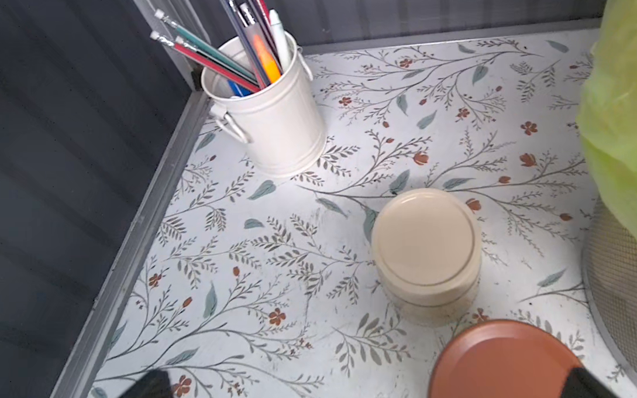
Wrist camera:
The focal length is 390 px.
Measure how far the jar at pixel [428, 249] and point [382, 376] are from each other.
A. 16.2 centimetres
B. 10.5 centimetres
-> B
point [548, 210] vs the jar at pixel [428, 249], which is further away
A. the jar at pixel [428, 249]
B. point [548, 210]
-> B
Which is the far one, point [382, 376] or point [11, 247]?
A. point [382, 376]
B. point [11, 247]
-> B
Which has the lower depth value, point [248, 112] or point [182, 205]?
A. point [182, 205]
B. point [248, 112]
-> B
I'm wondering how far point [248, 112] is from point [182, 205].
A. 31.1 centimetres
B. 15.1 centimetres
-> B
